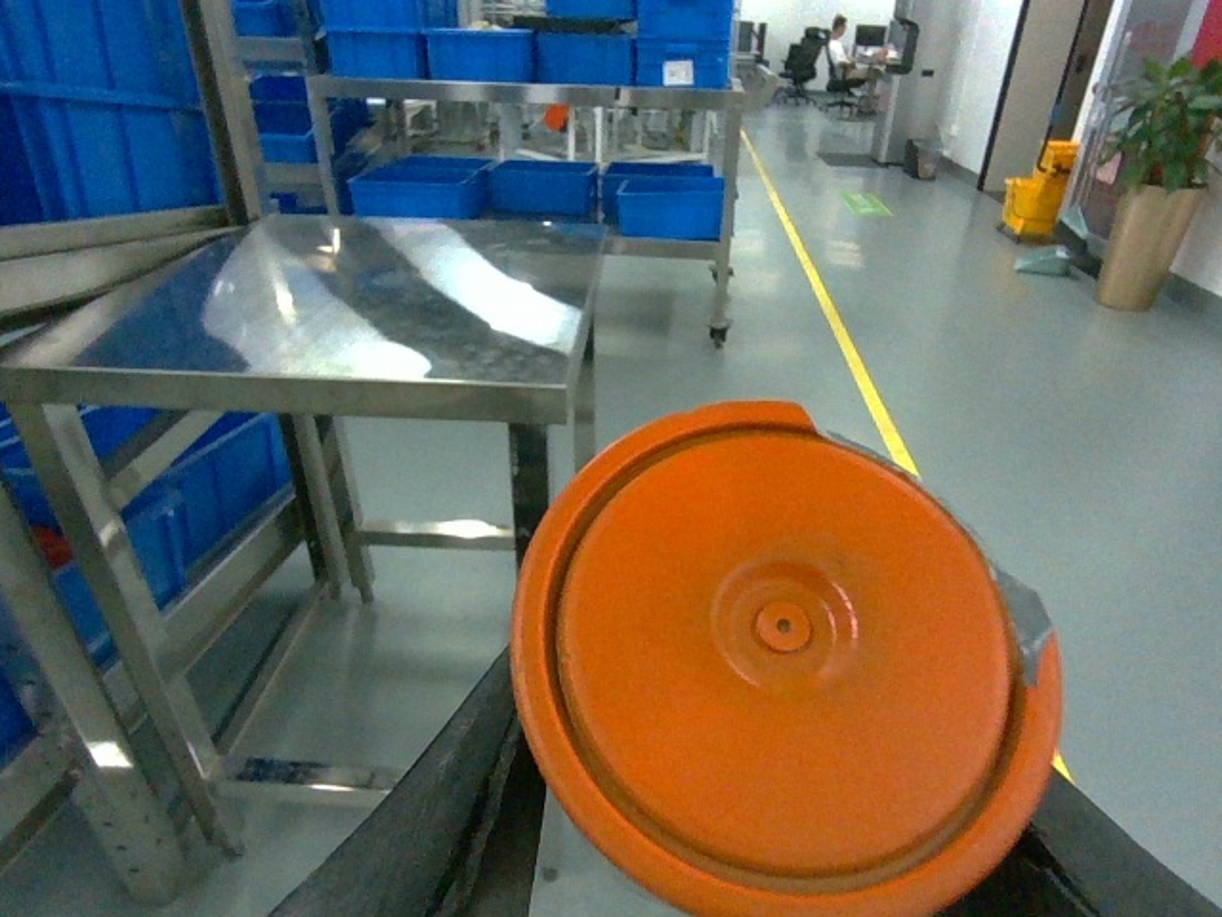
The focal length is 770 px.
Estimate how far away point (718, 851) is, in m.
0.062
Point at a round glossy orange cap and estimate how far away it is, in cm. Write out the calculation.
Position in the image: (785, 660)
Endpoints: (563, 489), (989, 876)
Size in pixels = √((989 − 563)² + (876 − 489)²) = 576 px
Real size ≈ 4.7 cm
Distance from the camera = focal length × real size / size in pixels = 770 × 4.7 / 576 = 6.3 cm
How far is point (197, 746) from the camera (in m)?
0.979
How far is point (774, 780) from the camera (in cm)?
6.4
